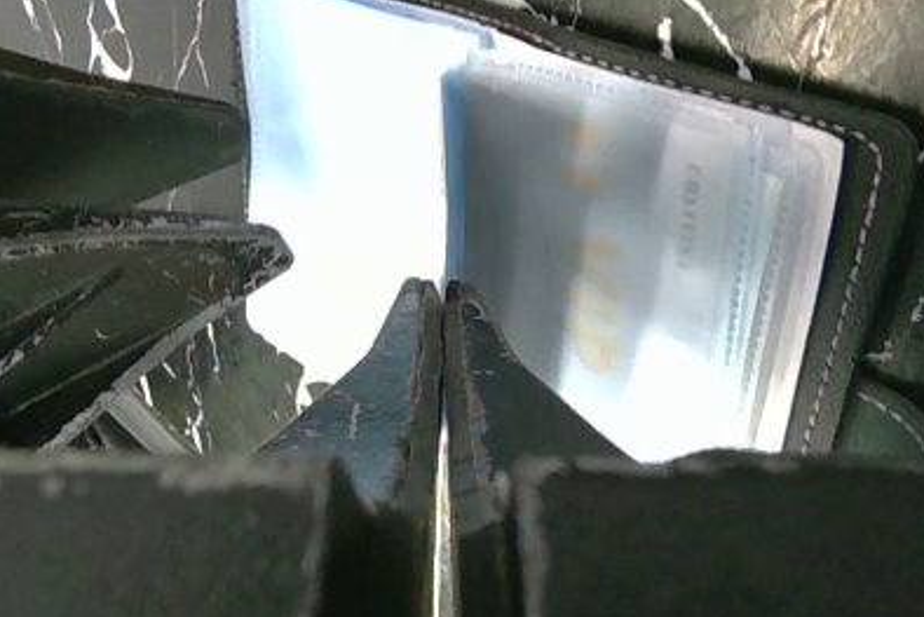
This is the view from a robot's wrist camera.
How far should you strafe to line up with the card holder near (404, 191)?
Left by 0.9 centimetres.
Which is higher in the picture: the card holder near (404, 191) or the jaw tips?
The card holder near (404, 191).
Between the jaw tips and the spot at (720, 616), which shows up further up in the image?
The jaw tips.
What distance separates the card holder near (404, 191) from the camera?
Around 19.3 centimetres.
